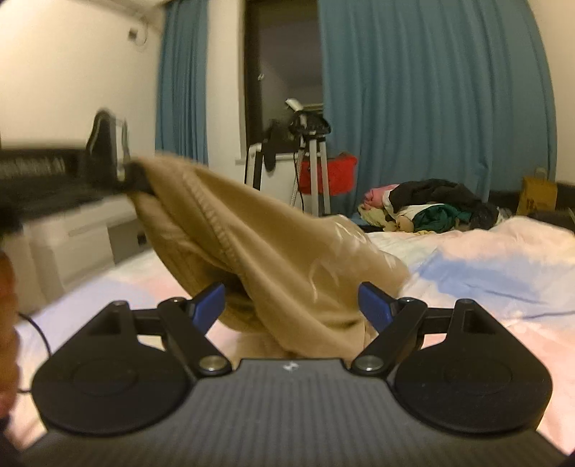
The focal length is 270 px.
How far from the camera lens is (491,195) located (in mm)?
1427

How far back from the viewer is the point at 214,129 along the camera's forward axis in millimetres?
1908

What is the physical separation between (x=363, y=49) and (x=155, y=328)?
179.5 cm

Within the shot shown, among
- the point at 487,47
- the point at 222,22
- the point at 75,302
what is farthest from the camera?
the point at 222,22

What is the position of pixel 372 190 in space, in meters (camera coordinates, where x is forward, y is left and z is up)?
(1.469, -0.452, 0.200)

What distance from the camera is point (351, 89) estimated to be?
1.478 meters

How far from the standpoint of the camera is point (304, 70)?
1710 mm

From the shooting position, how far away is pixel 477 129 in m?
1.340

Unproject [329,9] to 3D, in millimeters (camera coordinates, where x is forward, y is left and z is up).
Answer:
(1299, -237, 1408)

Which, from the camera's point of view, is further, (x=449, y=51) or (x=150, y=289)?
(x=449, y=51)

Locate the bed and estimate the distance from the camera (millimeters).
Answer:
(503, 273), 400 millimeters

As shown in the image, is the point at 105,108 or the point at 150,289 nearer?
the point at 150,289

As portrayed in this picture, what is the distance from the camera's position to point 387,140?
1547 millimetres

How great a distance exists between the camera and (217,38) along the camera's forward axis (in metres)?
1.652

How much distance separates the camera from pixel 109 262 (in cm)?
117.9

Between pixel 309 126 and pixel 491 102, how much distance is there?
124.9 centimetres

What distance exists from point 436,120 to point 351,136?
569 millimetres

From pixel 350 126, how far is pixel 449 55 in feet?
2.811
